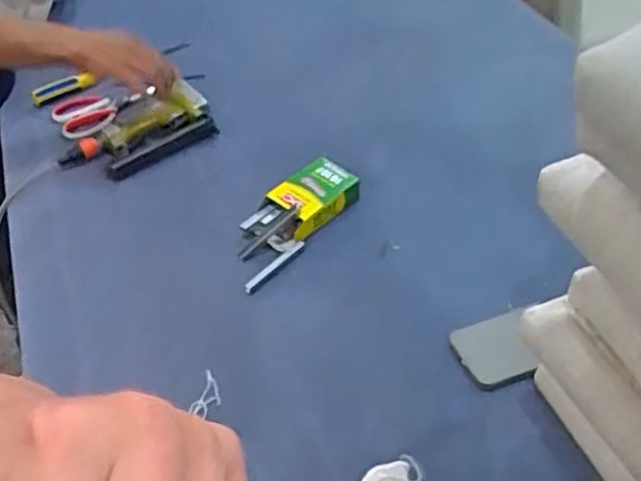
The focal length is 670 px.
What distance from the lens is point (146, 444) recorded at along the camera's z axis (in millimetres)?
177

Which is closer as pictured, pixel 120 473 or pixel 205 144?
pixel 120 473

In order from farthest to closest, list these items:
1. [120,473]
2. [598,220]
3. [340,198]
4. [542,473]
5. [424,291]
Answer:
1. [340,198]
2. [424,291]
3. [542,473]
4. [598,220]
5. [120,473]

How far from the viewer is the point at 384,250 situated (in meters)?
0.893

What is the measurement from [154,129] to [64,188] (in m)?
0.168

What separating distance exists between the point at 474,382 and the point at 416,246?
0.210 meters

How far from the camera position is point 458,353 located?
0.765 meters

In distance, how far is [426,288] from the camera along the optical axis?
843mm

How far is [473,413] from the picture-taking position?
0.720 metres

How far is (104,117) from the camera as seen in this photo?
1112 mm

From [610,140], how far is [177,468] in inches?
13.40

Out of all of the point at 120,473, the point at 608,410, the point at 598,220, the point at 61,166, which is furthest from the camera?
the point at 61,166

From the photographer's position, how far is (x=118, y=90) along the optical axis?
1144 millimetres

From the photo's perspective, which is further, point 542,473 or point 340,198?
point 340,198

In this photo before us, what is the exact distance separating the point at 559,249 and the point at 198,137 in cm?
56.6

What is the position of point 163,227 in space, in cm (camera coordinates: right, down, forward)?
(-23.6, -2.0, 99.9)

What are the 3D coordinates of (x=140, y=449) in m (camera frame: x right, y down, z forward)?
(-0.047, 0.055, 0.175)

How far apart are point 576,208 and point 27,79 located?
93.9cm

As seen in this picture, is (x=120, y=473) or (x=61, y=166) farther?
(x=61, y=166)

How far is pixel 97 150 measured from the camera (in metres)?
1.037

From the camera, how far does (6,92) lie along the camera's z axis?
42.40 inches

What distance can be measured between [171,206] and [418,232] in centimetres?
37.4

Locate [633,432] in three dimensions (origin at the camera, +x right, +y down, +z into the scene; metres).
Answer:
(0.262, 0.160, 0.579)
